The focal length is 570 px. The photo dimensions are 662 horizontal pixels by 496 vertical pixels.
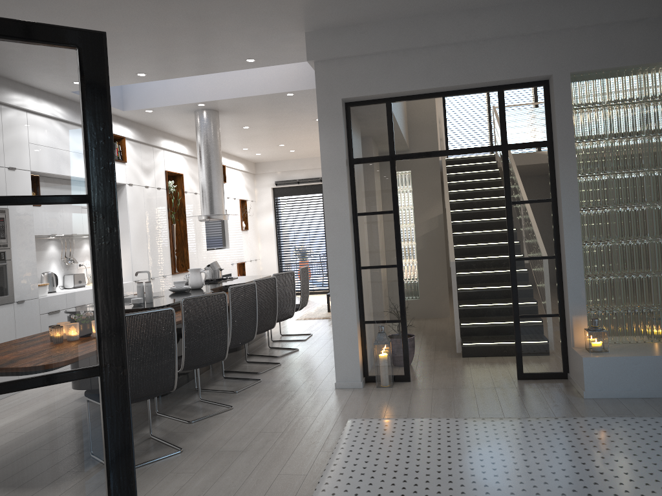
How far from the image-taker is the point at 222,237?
12.2m

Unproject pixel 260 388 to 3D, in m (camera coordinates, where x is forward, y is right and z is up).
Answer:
(5.56, -0.69, -1.51)

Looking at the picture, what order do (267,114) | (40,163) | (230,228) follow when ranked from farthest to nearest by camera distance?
(230,228), (267,114), (40,163)

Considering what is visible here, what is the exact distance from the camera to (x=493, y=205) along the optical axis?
903cm

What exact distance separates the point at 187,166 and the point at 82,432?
926 cm

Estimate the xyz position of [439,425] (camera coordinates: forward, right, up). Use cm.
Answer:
(412, 78, -138)

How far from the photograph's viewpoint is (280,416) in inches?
182

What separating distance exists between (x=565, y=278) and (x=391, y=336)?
1650 mm

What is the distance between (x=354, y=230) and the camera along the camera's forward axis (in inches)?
217

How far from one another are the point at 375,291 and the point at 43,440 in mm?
4100

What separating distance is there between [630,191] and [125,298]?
5.26 meters

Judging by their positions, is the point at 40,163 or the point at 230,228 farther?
the point at 230,228

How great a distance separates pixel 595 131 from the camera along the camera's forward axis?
5017 millimetres

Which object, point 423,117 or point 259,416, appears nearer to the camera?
point 259,416

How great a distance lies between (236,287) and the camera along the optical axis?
18.2ft

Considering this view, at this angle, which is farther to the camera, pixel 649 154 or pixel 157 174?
pixel 157 174

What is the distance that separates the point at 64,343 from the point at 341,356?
3.93 meters

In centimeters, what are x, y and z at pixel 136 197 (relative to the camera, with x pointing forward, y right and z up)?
(868, -294, 54)

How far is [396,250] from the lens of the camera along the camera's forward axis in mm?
5435

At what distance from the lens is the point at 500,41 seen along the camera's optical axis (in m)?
5.06

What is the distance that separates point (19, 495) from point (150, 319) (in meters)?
2.38

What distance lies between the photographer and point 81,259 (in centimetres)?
165

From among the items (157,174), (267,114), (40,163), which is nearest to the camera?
(40,163)
